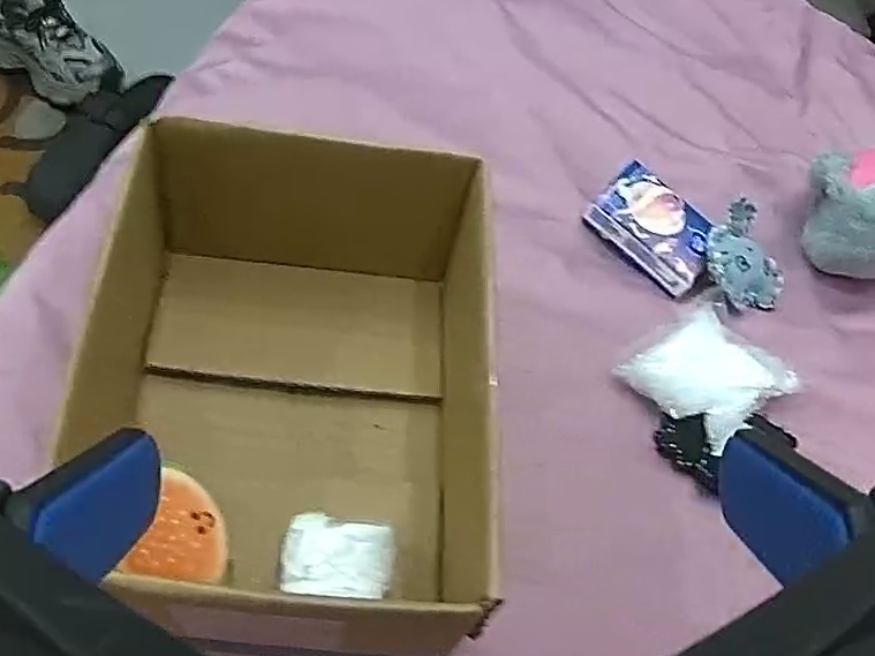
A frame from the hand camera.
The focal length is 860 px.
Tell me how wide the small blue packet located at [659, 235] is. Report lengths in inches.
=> That'd be about 2.8 in.
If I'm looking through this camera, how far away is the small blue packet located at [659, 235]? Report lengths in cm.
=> 47.4 cm, roughly.
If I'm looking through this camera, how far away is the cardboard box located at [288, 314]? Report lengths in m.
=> That's 0.414 m.
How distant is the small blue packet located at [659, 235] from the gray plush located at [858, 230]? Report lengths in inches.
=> It's about 4.7 in.
